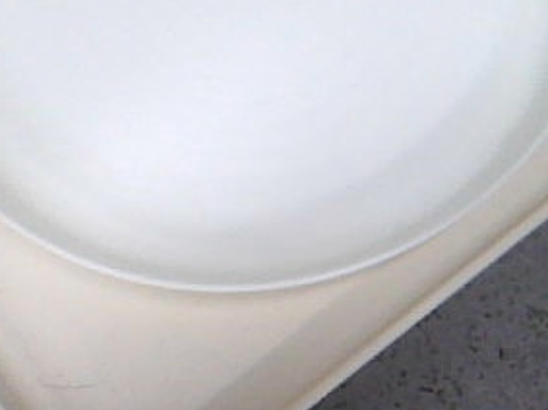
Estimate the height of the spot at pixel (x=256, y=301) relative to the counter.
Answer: 0.000 m
